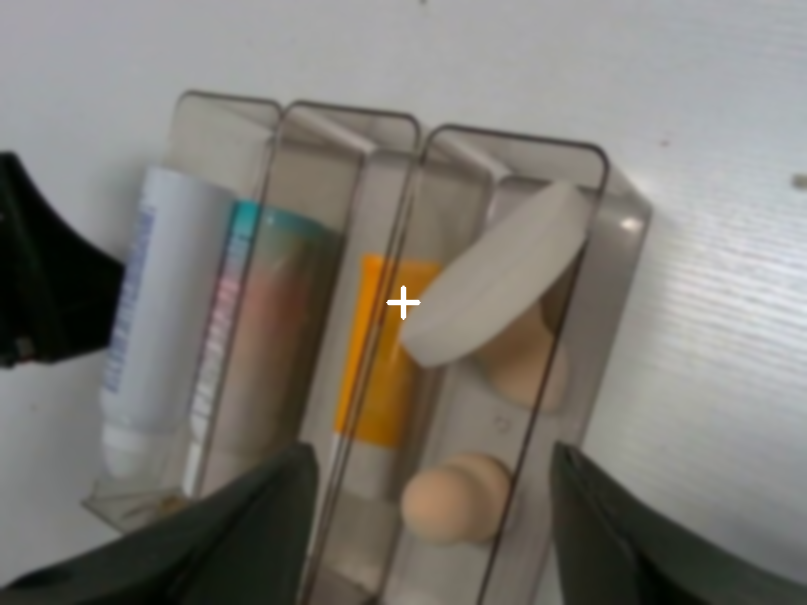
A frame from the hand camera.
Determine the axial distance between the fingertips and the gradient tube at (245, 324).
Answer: roughly 14.1 centimeters
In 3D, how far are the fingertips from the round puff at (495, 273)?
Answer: roughly 9.3 centimeters
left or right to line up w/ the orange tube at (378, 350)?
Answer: left
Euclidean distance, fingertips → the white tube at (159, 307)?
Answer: roughly 23.3 centimeters
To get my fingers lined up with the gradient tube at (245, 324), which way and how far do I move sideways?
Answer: left: 9.6 centimeters
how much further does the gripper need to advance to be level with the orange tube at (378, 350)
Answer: roughly 10.6 centimeters
